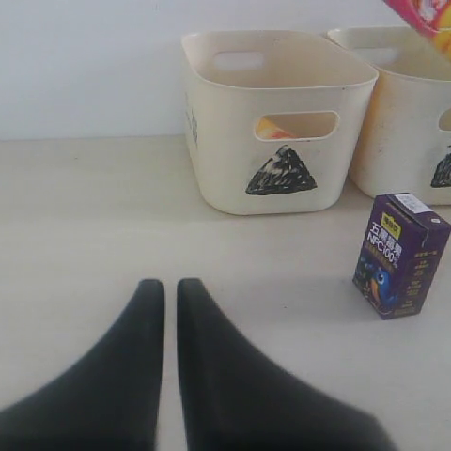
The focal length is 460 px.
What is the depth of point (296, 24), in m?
0.635
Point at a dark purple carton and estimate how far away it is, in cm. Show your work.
Position in the image: (407, 235)
Opposite edges: (377, 311), (418, 200)
Apparent size = √((418 - 377)² + (311 - 200)²) = 118 px
Real size ≈ 9.5 cm
Distance = focal length × real size / apparent size = 460 × 9.5 / 118 = 37.0 cm
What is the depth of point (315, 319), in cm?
37.4
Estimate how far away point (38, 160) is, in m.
0.628
